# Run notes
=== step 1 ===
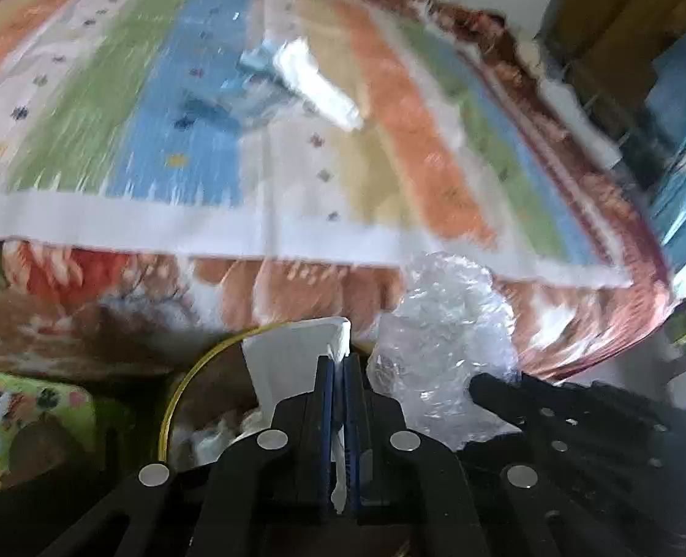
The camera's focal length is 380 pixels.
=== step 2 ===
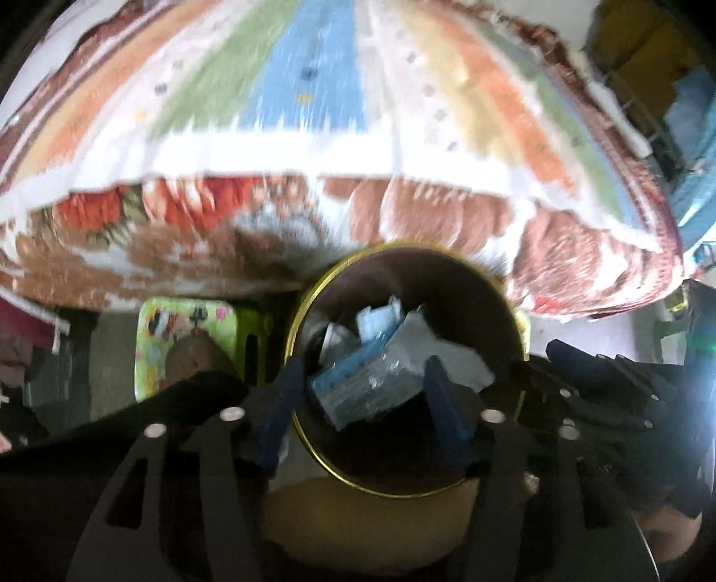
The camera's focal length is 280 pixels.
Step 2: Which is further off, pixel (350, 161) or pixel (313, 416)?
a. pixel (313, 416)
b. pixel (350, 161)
a. pixel (313, 416)

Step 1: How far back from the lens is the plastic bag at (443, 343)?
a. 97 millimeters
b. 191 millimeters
b. 191 millimeters

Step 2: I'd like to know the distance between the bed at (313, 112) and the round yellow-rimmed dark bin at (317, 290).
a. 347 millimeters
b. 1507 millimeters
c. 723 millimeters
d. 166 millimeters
d. 166 millimeters

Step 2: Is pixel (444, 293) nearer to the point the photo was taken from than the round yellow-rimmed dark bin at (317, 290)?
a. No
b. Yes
a. No

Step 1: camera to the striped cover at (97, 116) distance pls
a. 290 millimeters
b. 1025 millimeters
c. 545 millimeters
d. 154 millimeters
a. 290 millimeters

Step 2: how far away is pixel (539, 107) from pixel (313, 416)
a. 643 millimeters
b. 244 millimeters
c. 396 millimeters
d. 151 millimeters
a. 643 millimeters

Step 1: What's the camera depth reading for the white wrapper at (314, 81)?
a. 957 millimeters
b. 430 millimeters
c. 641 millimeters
b. 430 millimeters

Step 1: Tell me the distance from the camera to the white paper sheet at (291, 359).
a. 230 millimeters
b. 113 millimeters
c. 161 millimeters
c. 161 millimeters

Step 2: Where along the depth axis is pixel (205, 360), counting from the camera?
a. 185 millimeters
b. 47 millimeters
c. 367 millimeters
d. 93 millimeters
c. 367 millimeters

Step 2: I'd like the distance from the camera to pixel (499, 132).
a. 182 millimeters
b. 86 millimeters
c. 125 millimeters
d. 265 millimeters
d. 265 millimeters

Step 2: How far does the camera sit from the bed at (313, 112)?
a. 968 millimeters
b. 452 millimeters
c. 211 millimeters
c. 211 millimeters

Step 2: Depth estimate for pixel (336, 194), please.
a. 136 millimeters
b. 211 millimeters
b. 211 millimeters

